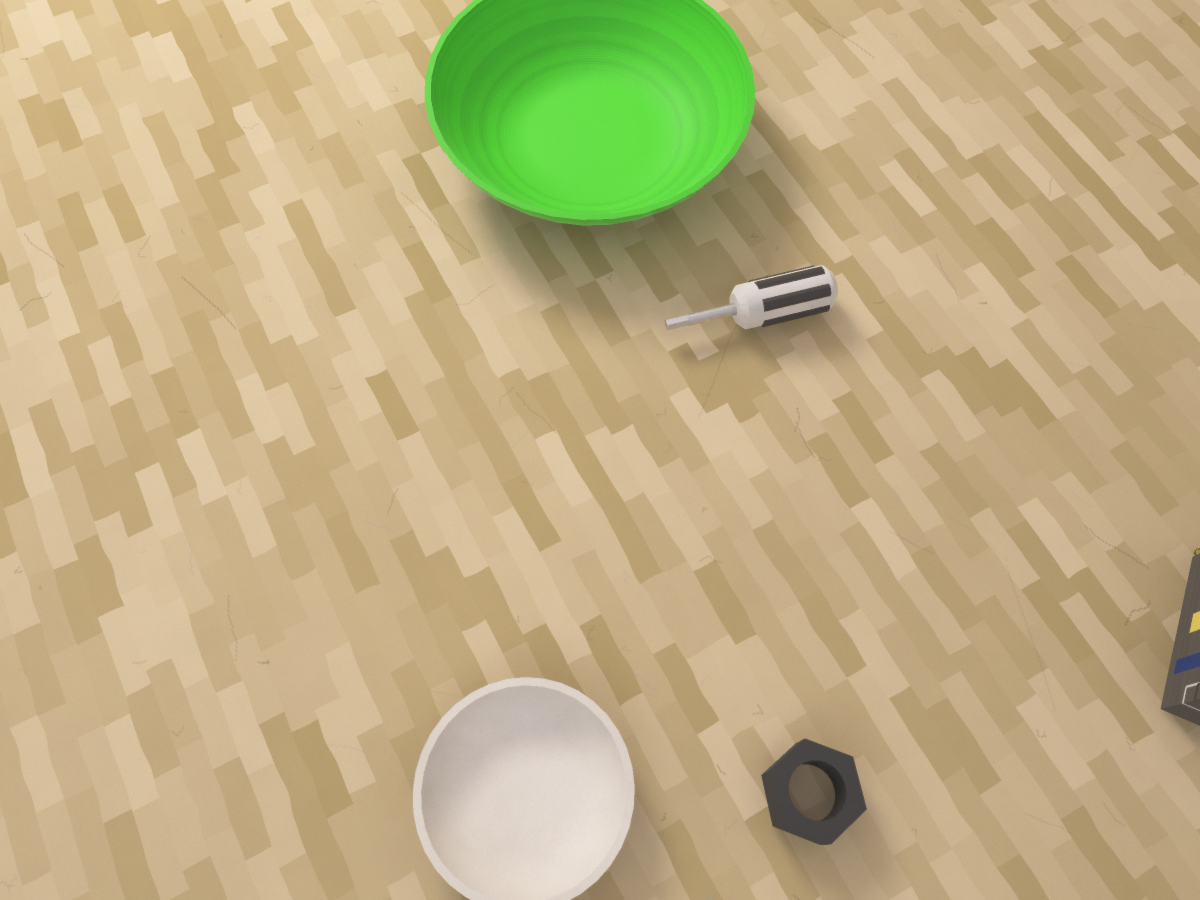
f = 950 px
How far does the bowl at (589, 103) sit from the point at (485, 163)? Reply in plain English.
The distance is about 69 mm.
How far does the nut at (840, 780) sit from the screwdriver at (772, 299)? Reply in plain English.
The distance is about 203 mm.
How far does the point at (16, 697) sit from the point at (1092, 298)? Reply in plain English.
The distance is about 498 mm.
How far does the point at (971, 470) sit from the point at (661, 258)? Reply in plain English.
The distance is about 172 mm.
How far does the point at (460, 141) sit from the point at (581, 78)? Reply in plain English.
The distance is about 82 mm.
